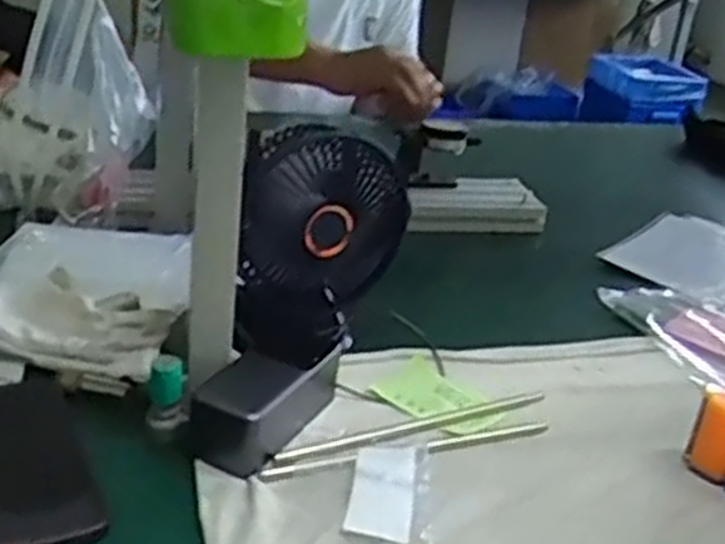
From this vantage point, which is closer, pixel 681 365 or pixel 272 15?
pixel 272 15

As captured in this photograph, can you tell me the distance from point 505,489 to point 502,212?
1.724 feet

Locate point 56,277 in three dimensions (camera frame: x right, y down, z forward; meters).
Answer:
(-0.262, 0.005, 0.826)

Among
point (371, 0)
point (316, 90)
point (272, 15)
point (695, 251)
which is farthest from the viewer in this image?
point (371, 0)

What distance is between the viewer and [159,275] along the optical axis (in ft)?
2.748

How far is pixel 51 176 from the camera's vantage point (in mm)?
1046

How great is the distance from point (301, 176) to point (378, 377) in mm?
172

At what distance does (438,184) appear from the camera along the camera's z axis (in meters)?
1.188

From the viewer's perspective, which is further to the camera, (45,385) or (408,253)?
(408,253)

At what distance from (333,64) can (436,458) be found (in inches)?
28.99

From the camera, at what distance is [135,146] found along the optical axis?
1.054 meters

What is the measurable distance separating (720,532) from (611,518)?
0.243ft

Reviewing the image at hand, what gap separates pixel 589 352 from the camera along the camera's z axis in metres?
0.878

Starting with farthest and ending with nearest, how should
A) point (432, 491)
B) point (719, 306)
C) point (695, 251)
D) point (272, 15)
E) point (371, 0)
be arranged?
point (371, 0) → point (695, 251) → point (719, 306) → point (432, 491) → point (272, 15)

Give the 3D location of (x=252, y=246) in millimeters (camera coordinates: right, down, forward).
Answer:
(-92, -21, 806)

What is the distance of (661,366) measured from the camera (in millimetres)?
883

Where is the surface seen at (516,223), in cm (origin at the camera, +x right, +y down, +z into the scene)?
(18.4, -5.8, 116.5)

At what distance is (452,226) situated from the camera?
1.159 meters

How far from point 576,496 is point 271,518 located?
0.234 metres

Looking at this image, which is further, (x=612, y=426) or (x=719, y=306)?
(x=719, y=306)

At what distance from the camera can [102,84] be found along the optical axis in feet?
3.302

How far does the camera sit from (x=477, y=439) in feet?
2.403

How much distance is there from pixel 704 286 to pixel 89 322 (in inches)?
25.61
